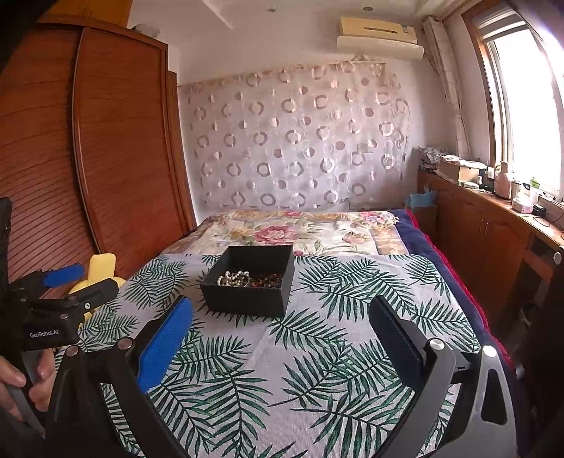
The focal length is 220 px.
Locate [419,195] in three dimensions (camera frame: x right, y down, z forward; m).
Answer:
(1.179, -0.360, 1.560)

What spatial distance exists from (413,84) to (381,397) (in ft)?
8.201

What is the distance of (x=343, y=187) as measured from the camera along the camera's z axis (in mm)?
2095

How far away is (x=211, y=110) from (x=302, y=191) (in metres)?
1.317

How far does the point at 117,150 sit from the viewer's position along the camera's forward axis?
808 mm

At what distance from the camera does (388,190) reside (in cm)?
198.7

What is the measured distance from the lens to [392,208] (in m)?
2.055

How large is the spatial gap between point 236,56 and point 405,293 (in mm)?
2510

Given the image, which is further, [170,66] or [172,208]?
[170,66]

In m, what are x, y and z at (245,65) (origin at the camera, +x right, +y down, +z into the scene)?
(-0.372, -1.777, 1.703)

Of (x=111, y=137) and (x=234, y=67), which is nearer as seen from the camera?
(x=111, y=137)

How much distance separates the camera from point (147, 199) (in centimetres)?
108.0

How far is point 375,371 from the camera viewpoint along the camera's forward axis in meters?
0.203

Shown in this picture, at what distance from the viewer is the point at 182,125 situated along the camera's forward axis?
2.032 meters

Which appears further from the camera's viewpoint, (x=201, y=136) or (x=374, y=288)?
(x=201, y=136)

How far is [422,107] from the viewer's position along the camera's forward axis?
1569mm

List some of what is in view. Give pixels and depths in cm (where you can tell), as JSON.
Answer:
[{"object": "open black box", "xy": [246, 292], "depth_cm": 29.7}, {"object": "yellow plush toy", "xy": [100, 267], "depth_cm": 52.6}, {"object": "palm-leaf cloth", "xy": [317, 370], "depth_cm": 22.1}, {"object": "pearl-like bead string", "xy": [233, 278]}]

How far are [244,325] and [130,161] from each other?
1115 millimetres
